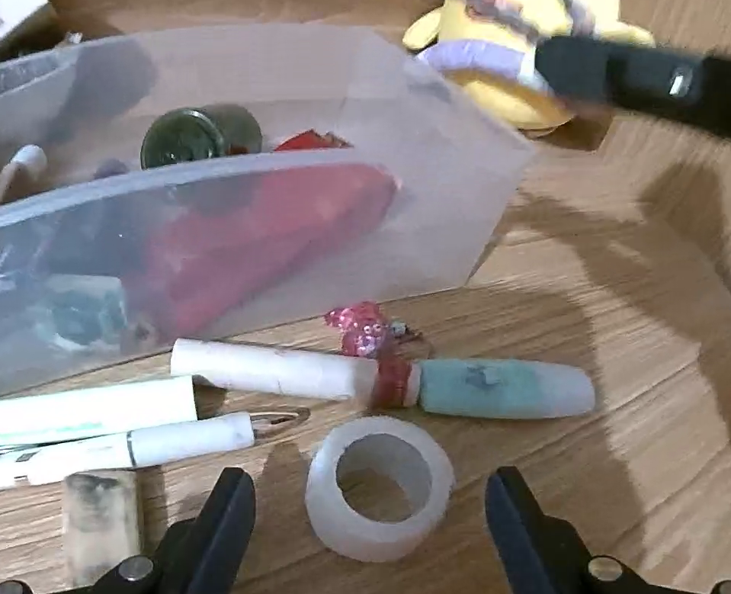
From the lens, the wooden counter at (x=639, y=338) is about 0.215 metres away.
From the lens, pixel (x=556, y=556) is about 0.071 metres away.
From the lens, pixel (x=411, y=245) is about 0.174 metres away.
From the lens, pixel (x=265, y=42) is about 0.232 metres away.
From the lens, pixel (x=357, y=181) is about 0.137 metres away.
